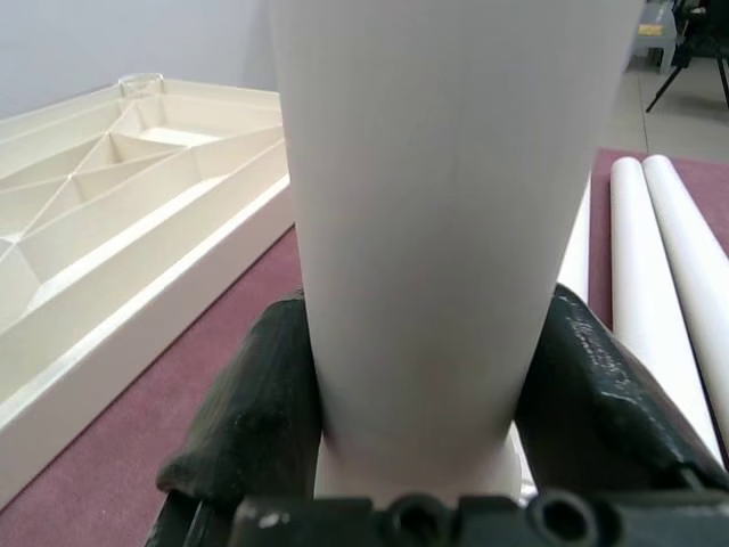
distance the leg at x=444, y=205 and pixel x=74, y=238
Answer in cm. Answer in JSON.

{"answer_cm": 31.5}

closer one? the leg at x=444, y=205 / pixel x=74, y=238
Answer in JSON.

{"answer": "leg at x=444, y=205"}

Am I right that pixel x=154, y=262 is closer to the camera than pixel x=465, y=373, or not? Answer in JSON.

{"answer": false}

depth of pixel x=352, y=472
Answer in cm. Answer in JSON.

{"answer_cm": 7.8}

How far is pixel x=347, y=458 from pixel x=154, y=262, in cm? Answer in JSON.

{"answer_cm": 23.5}

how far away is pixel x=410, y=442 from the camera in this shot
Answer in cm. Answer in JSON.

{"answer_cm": 6.9}

